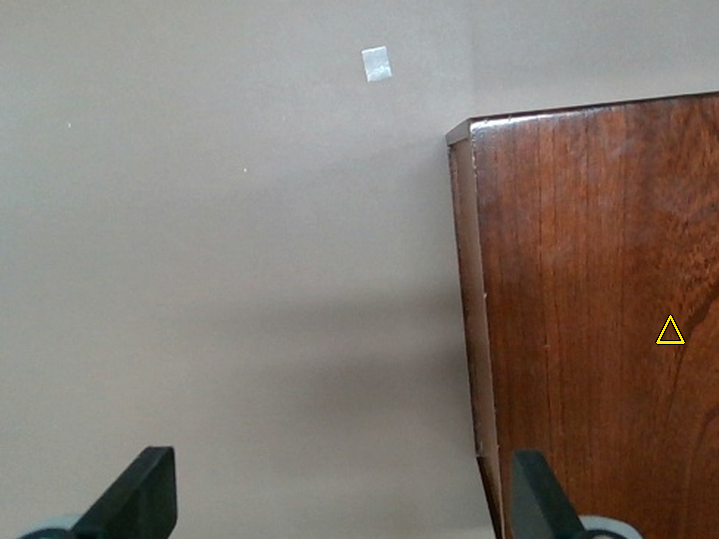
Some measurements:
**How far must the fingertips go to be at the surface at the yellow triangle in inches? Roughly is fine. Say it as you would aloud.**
Eleven inches

